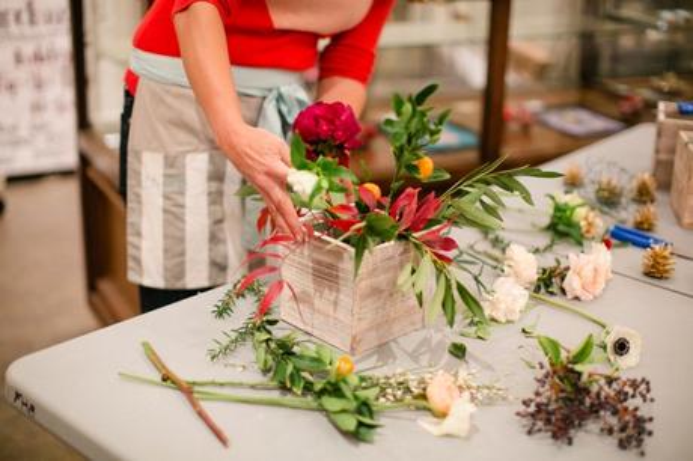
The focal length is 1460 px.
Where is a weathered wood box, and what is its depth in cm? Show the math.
Location: (348, 296)
Endpoints: (282, 277), (422, 312)
Size in the image = sqrt((422 - 282)^2 + (312 - 277)^2) = 144 px
Actual size: about 16.5 cm
Distance = focal length * actual size / size in the image = 1460 * 16.5 / 144 = 167.3 cm
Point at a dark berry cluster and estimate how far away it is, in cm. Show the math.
Location: (588, 406)
Endpoints: (525, 399), (653, 419)
Size in the image = sqrt((653 - 525)^2 + (419 - 399)^2) = 130 px
Actual size: about 13.6 cm
Distance = focal length * actual size / size in the image = 1460 * 13.6 / 130 = 152.7 cm
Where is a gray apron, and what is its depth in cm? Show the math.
Location: (193, 174)
Endpoints: (166, 288), (232, 68)
Size in the image = sqrt((232 - 166)^2 + (288 - 68)^2) = 230 px
Actual size: about 34.2 cm
Distance = focal length * actual size / size in the image = 1460 * 34.2 / 230 = 217.1 cm
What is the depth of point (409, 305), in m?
1.709
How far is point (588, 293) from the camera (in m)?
1.819
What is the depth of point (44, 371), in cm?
160.6
